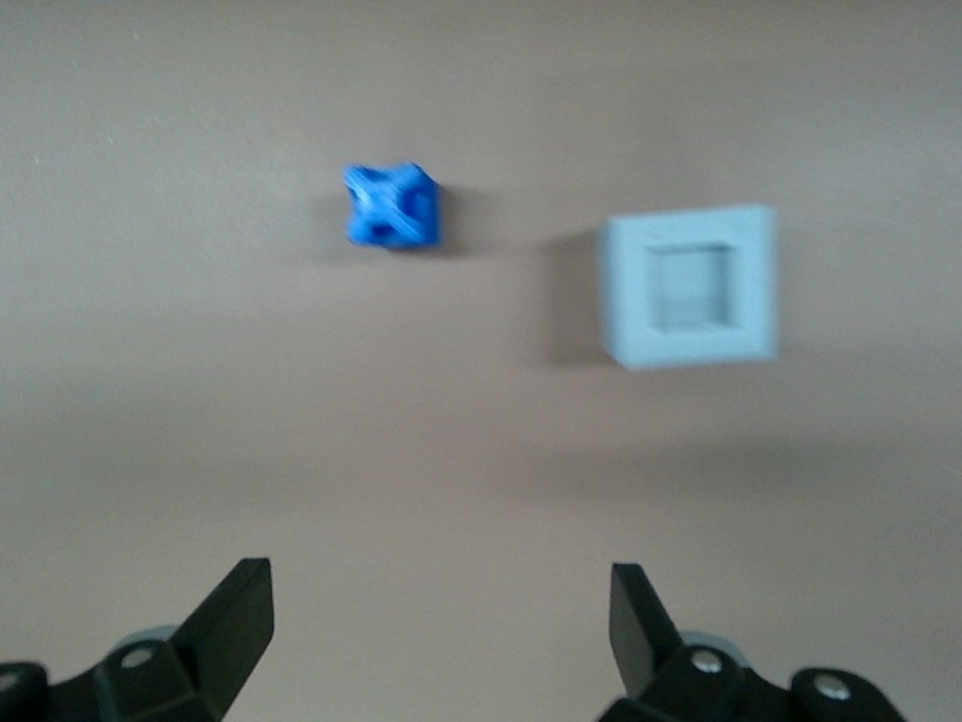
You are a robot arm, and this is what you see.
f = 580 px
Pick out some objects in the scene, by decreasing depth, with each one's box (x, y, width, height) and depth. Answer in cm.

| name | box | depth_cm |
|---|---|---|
| light blue square block | [598, 206, 179, 163] | 37.5 |
| blue plastic star block | [343, 162, 97, 88] | 34.6 |

